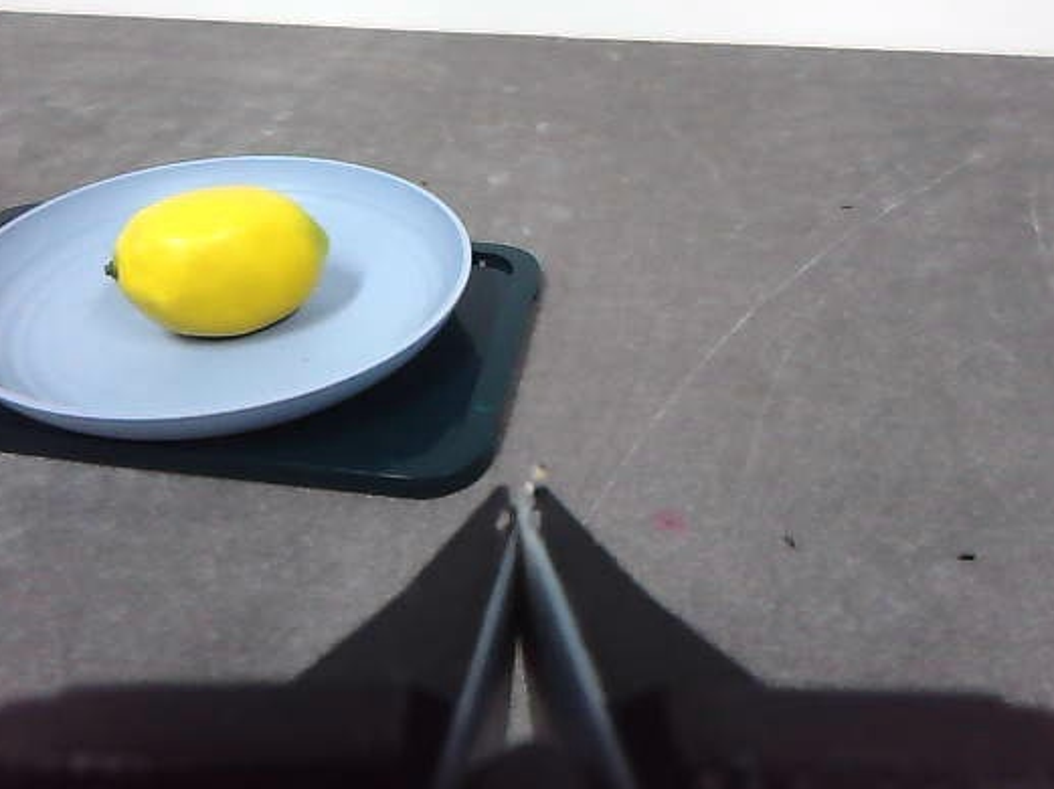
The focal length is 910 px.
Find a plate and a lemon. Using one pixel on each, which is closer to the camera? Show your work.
Plate: pixel (33, 324), depth ≈ 35.9 cm
Lemon: pixel (223, 259), depth ≈ 32.6 cm
Depths: 32.6 < 35.9
Closer to the camera: lemon
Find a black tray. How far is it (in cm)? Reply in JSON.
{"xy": [419, 435], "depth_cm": 31.4}
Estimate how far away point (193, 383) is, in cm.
33.3
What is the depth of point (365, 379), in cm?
30.9
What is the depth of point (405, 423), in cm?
32.0
